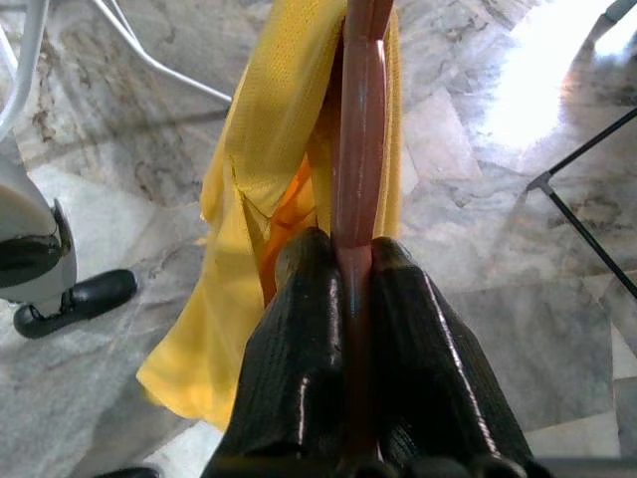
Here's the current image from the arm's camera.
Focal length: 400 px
Input: Let me know the depth of the spot at (x=570, y=148).
Output: 1216mm
Input: Let me know the depth of the spot at (x=122, y=390).
Output: 655mm
Input: Let me know the depth of the spot at (x=59, y=50).
Output: 930mm
